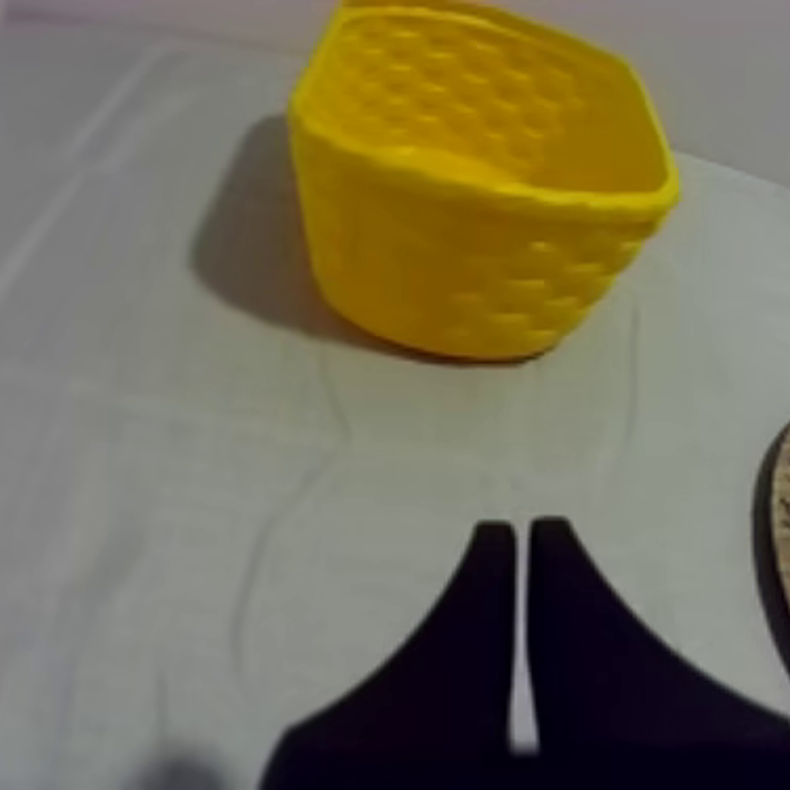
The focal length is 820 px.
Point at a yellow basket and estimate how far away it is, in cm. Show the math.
Position in the image: (454, 274)
Endpoints: (289, 124), (644, 242)
Span in the image = sqrt((644 - 289)^2 + (242 - 124)^2) = 374 px
Actual span ≈ 17.3 cm
Depth = focal length * actual span / span in the image = 820 * 17.3 / 374 = 37.9 cm
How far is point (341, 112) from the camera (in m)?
0.479
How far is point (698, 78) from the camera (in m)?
0.646
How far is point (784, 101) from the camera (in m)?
0.656
